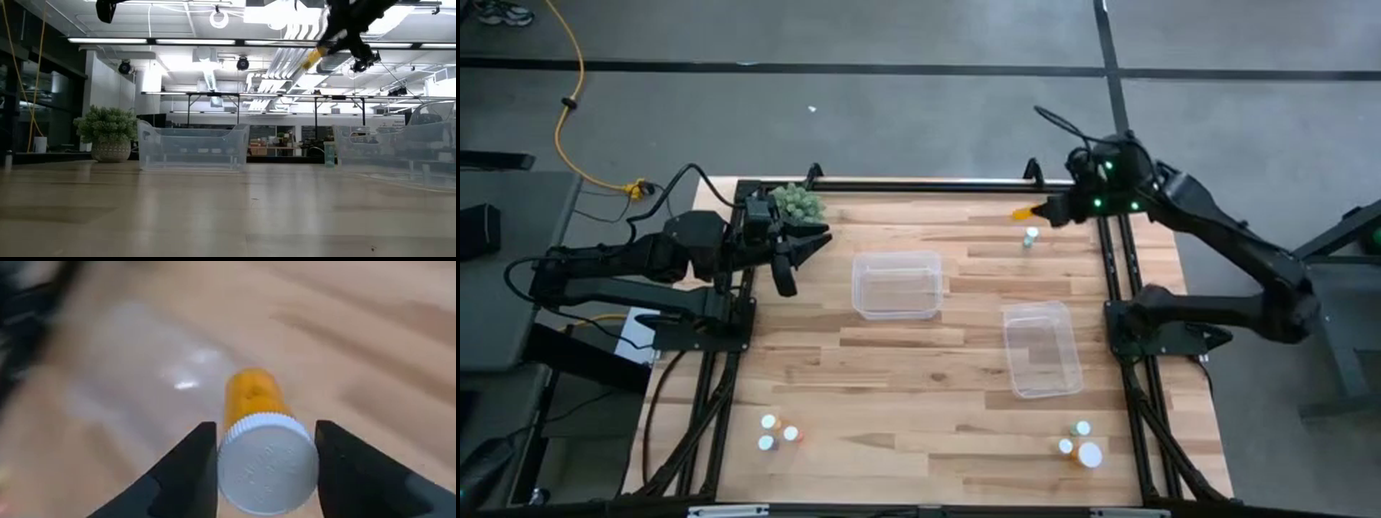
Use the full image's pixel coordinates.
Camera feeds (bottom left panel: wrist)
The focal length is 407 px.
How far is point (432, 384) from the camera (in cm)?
33.8
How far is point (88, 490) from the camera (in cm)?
52.7
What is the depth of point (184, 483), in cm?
7.0
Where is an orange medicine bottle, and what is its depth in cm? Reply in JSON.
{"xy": [256, 438], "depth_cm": 9.4}
